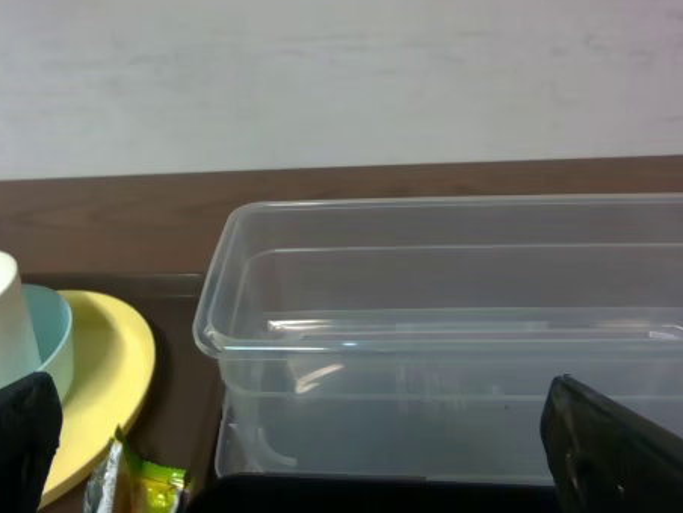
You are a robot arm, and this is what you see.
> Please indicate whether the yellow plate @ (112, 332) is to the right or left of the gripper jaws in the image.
Left
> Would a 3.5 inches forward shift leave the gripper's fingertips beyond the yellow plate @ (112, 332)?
Nope
